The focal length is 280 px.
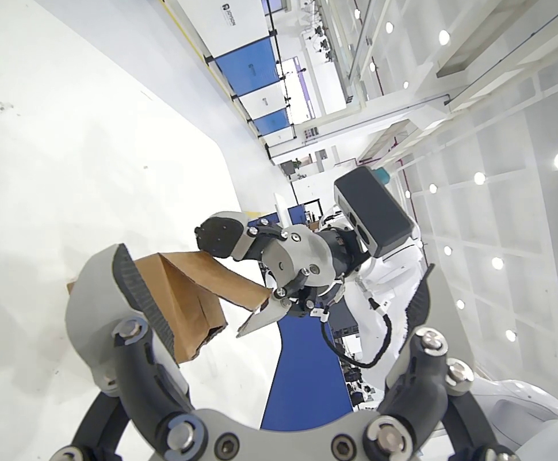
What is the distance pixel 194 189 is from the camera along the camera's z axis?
1.685 ft

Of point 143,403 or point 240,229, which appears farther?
point 240,229

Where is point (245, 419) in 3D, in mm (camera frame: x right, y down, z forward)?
(-53, 299, 407)

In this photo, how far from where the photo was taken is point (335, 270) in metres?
0.288

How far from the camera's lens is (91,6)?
64.98 inches

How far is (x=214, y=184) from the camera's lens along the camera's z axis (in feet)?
2.096

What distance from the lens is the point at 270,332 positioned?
0.705 meters

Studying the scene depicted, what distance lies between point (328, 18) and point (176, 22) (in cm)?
444.2

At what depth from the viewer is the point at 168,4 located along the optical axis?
10.517 feet

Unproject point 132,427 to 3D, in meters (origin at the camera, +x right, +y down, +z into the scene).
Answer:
(-0.123, 0.163, 0.210)

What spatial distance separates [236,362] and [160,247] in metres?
0.238

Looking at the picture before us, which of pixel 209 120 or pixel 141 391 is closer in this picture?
pixel 141 391

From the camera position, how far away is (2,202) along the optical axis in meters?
0.175

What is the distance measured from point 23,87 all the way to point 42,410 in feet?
0.796

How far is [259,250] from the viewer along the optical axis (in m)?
0.279

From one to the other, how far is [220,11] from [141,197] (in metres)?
4.089
